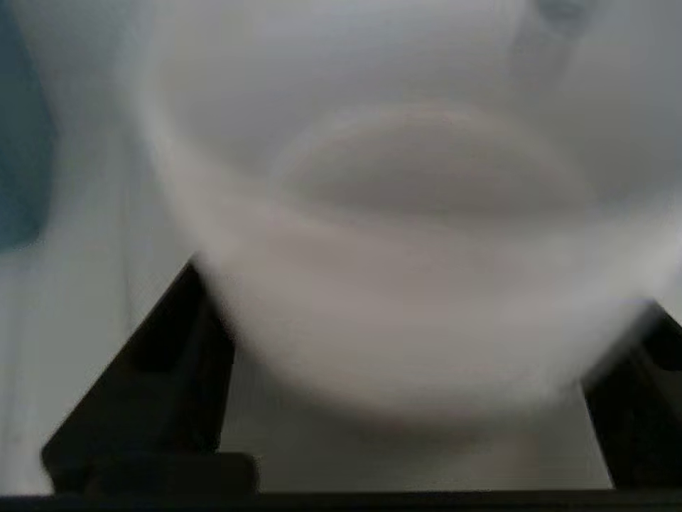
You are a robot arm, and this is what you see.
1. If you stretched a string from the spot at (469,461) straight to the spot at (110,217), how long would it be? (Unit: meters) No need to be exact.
0.12 meters
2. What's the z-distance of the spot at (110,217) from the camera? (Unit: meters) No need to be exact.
0.15 meters
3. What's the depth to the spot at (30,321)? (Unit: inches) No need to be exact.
5 inches
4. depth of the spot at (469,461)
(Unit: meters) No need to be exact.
0.11 meters
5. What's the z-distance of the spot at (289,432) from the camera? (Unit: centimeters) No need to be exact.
11 centimeters
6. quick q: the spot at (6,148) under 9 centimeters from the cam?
Nope
